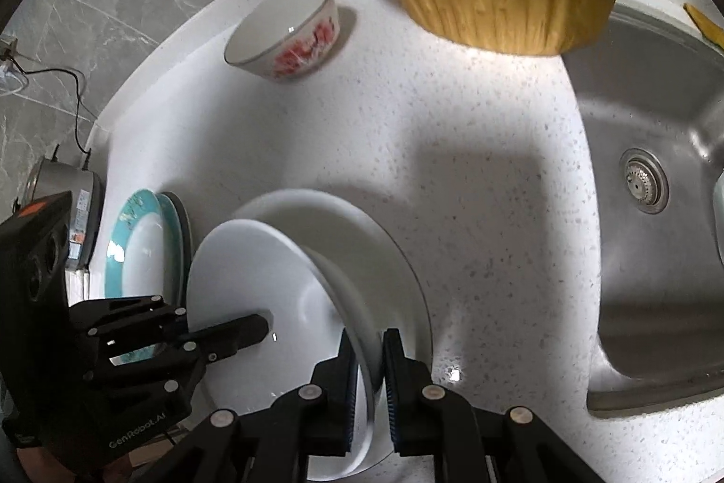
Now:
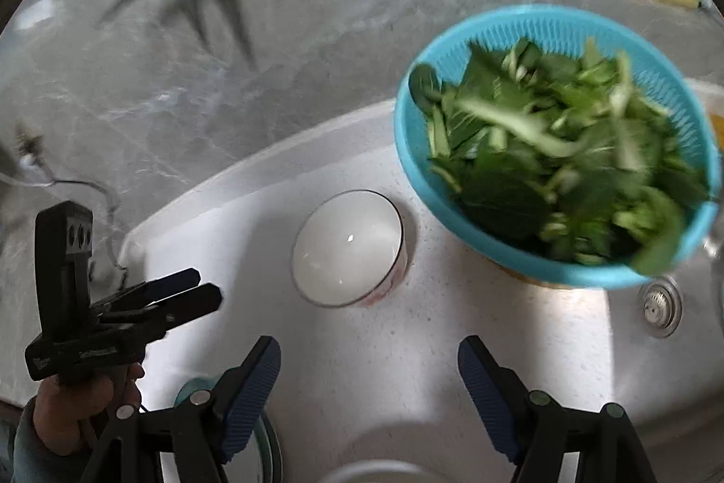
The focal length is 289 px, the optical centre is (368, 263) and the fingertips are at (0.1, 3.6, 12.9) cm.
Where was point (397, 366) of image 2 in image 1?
[320, 128]
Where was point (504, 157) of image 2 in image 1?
out of view
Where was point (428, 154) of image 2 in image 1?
out of view
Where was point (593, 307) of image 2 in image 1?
[552, 74]
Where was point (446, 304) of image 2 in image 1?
[379, 67]
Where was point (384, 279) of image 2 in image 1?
[304, 25]
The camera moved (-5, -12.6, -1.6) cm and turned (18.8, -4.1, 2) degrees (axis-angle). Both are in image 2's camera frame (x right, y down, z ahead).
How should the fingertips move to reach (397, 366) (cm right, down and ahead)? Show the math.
Match in image 1: (320, 128)
Lens distortion: too large to triangulate
Estimated depth ~ 24.9 cm
Right of the camera ~ 2.6 cm
Down from the camera ~ 9.3 cm
From the fingertips = (right, down, depth) - fingertips = (2.6, 9.3, 24.9) - (0.1, 3.6, 12.9) = (2.5, 5.7, 12.0) cm
If I closed now, would that point be between the fingertips? no
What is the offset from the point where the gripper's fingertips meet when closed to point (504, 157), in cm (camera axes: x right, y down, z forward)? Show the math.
Match in image 1: out of view, so can't triangulate
Estimated depth ~ 12.8 cm
Right of the camera ~ 6.9 cm
Down from the camera ~ -5.4 cm
From the fingertips = (right, down, depth) - fingertips = (6.9, -5.4, 12.8) - (0.1, 3.6, 12.9) = (6.8, -9.0, -0.1) cm
If I closed now, would that point be between the fingertips? no
